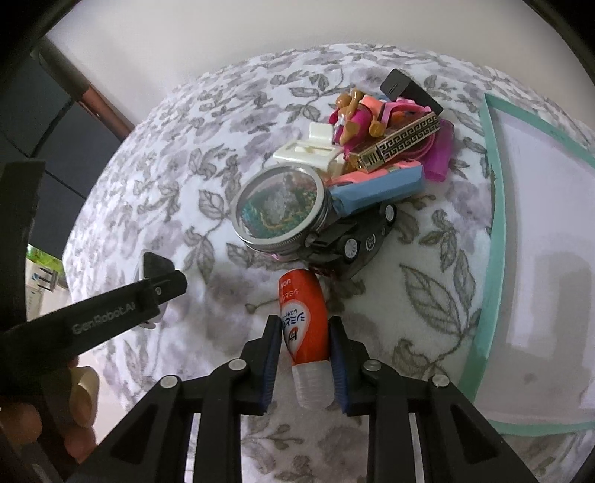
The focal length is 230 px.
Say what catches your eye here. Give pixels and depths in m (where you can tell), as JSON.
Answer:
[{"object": "red tube", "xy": [303, 316], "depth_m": 0.112}, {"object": "round tin", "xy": [283, 208], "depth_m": 0.151}, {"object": "floral blanket", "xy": [141, 156], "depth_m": 0.356}, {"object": "teal-rimmed tray", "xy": [498, 230]}]

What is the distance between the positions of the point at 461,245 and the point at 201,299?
0.683 ft

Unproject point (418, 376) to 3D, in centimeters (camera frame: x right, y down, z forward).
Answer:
(7.3, 7.1, 11.6)

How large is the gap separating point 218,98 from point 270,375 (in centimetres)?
45.9

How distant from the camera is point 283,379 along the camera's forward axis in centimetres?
14.0

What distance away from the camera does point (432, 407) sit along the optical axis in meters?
0.053

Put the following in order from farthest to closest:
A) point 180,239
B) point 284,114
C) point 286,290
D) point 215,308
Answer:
point 284,114 → point 180,239 → point 215,308 → point 286,290

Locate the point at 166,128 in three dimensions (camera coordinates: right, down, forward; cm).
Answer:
(-28.5, -28.2, 36.3)

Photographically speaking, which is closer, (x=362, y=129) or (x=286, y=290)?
(x=286, y=290)

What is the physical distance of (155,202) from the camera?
0.852ft

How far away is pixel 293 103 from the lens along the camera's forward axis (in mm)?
245

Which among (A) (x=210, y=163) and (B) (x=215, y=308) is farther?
(A) (x=210, y=163)

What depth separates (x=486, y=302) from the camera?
0.107 m

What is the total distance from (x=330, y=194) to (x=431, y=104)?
145 mm

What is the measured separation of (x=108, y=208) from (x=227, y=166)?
0.326m

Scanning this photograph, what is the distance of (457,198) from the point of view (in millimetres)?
144

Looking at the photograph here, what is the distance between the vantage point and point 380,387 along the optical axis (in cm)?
6.3

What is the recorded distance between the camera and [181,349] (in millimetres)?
171
